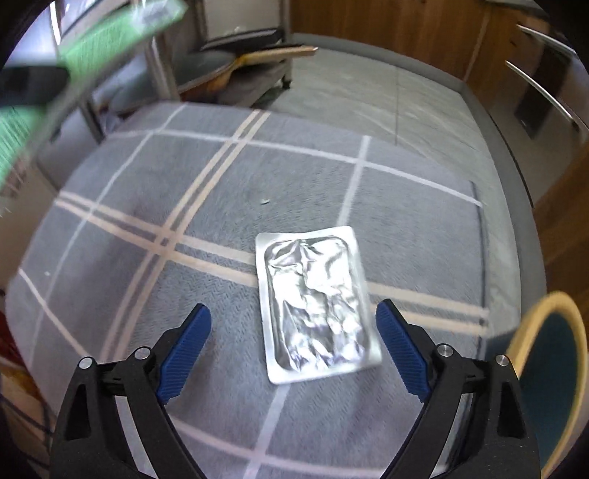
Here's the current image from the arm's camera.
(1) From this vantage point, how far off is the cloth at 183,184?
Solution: It's about 18.7 cm away.
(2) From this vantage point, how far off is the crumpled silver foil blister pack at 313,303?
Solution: It's about 14.0 cm away.
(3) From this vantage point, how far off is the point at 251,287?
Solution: It's about 14.5 cm away.
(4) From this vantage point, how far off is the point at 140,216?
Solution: It's about 17.1 cm away.
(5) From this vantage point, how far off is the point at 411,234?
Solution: It's about 16.4 cm away.
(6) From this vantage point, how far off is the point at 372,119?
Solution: It's about 64.0 cm away.
